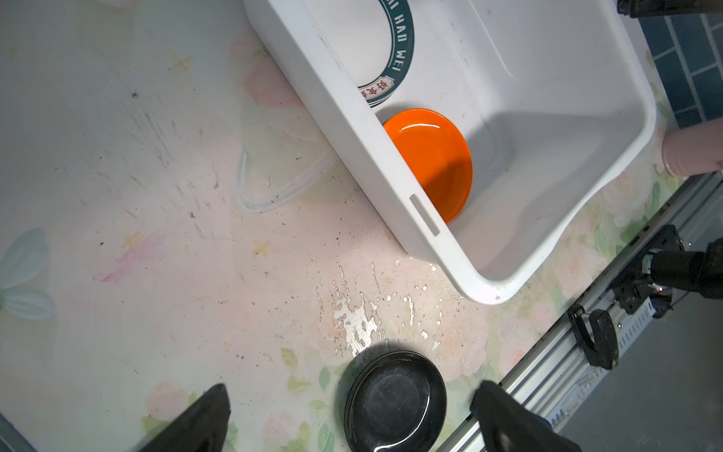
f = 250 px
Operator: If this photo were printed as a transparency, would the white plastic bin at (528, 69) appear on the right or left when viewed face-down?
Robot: left
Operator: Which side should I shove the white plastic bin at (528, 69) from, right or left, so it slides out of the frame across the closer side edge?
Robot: left
